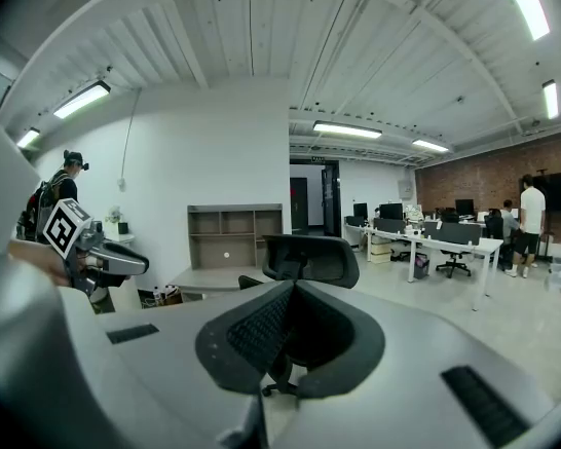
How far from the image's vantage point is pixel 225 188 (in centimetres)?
151.4

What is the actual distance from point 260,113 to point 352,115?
1923mm

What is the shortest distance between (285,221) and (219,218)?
2.066 ft

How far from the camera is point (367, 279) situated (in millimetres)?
2476

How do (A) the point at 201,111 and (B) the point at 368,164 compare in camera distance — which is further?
(B) the point at 368,164

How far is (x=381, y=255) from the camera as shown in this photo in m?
3.10

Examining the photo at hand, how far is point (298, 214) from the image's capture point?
5232 millimetres

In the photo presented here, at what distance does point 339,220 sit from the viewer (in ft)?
14.85

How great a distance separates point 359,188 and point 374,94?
10.400ft

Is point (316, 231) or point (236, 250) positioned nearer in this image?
point (236, 250)

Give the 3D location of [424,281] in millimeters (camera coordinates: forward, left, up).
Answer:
(1949, -2381, -1033)

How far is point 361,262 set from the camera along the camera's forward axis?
132.10 inches

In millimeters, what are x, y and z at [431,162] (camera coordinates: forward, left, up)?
(3350, -4713, 1819)

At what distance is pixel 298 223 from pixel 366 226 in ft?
7.71

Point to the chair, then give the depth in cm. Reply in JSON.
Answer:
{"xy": [310, 258], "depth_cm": 46.8}

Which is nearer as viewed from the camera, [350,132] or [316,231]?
[350,132]

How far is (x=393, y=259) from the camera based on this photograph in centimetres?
313.1

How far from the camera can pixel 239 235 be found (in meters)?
1.53
